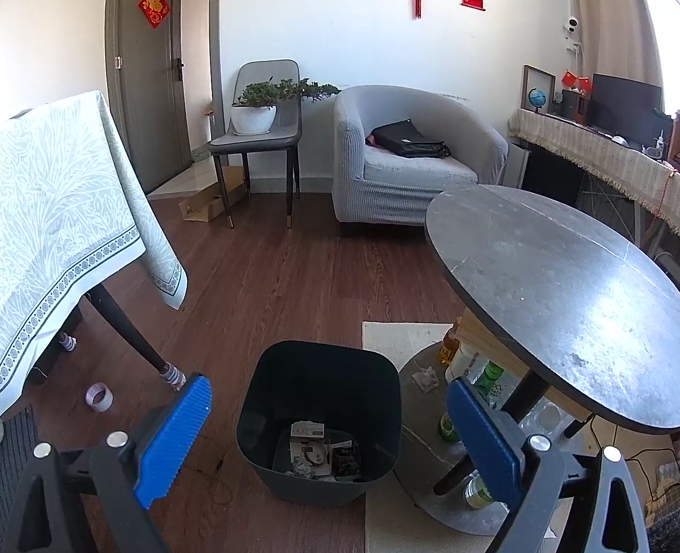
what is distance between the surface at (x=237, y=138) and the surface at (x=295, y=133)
approx. 0.27 m
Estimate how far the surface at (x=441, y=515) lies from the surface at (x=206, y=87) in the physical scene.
approx. 3.42 m
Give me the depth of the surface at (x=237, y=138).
approx. 1.24 m
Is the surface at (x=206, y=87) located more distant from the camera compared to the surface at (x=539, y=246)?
yes
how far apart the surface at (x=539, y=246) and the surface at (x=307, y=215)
approx. 1.32 m
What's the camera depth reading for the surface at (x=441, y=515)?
approx. 0.36 m
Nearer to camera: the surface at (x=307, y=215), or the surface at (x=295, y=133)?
the surface at (x=295, y=133)
